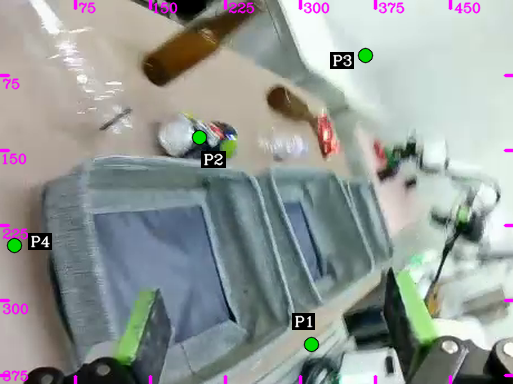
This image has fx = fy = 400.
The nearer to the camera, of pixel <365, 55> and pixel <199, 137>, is pixel <199, 137>.
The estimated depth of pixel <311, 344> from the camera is ninety-eight centimetres.
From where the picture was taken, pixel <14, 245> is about thirty-one centimetres away.
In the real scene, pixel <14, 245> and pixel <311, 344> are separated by eighty-three centimetres, point to point.
